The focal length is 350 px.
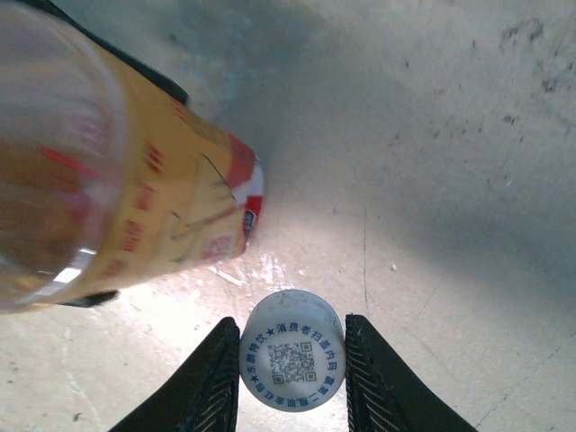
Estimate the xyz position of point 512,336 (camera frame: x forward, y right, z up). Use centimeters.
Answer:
(18.4, 11.8, -6.4)

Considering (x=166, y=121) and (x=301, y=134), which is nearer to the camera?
(x=166, y=121)

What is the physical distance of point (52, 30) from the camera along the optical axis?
2.63 inches

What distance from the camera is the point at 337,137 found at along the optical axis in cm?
19.8

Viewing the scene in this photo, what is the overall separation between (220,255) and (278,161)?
0.077 metres

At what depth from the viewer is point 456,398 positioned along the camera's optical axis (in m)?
0.186

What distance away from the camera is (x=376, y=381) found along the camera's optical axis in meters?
0.064

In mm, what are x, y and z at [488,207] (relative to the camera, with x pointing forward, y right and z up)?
(187, 107, 3)

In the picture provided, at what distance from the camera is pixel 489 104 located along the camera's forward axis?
0.188 metres

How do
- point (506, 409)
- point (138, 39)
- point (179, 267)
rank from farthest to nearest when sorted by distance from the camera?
point (138, 39) → point (506, 409) → point (179, 267)

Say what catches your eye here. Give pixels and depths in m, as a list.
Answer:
- white cap (292, 362): 0.094 m
- amber bottle (117, 207): 0.071 m

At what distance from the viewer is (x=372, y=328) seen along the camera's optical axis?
0.081 m

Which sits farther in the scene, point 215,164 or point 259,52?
point 259,52

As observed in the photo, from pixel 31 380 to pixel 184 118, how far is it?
0.725 ft

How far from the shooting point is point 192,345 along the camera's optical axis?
0.676ft

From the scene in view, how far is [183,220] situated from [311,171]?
113mm

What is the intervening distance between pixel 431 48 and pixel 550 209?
0.107 m

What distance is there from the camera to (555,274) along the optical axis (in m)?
0.182
